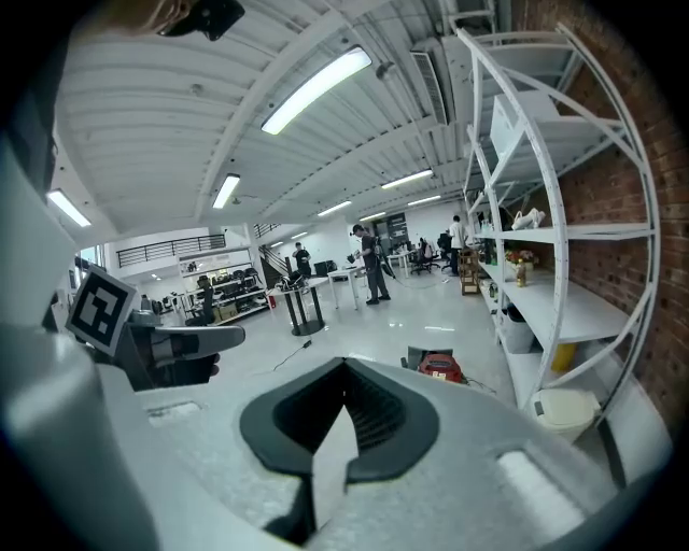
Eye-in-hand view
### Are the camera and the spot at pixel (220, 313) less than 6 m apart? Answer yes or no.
Yes.

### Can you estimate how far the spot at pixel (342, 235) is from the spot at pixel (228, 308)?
3.64 m.

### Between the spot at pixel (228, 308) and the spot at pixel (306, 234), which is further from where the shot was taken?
The spot at pixel (306, 234).

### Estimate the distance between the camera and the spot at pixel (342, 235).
4.81 m.

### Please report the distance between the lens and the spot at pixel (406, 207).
4.82 m.

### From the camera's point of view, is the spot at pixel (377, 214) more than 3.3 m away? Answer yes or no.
Yes.

